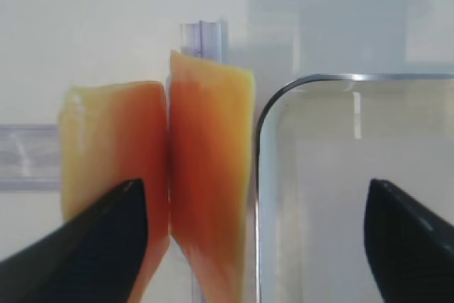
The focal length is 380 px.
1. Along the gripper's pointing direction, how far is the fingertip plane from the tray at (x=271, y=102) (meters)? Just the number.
0.076
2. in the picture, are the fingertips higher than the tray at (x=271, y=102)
no
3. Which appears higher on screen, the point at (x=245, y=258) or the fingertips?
the fingertips
